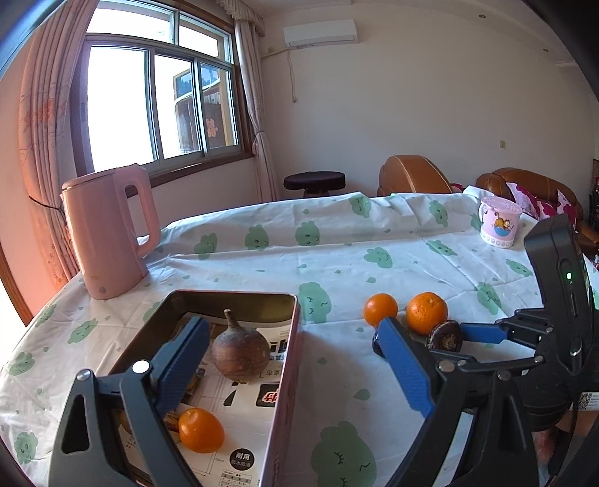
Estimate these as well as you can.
[request] Guess how far the brown round root seen at (240, 354) is from the lens. A rough figure will do. Tell me briefly.
[reply] Roughly 0.16 m from the viewpoint.
[request] Of point (420, 209) and point (354, 91), which has the smaller depth? Answer in a sentence.
[reply] The nearer one is point (420, 209).
[request] Roughly how far is the pink kettle seen at (107, 232) from the brown round root seen at (240, 354) in the actual scene? A rough figure will do. Tell me briefly.
[reply] Roughly 0.31 m in a straight line.
[request] does the orange fruit seen at (201, 430) exceed 0.23 m in distance from the camera
[reply] No
[request] From where this photo was taken, how far away is the pink kettle seen at (107, 232)? A rough figure will do. Tell me briefly.
[reply] 0.28 m, roughly.
[request] What's the depth to point (179, 357)? A rough figure will do. Tell me briefly.
[reply] Looks like 0.08 m.
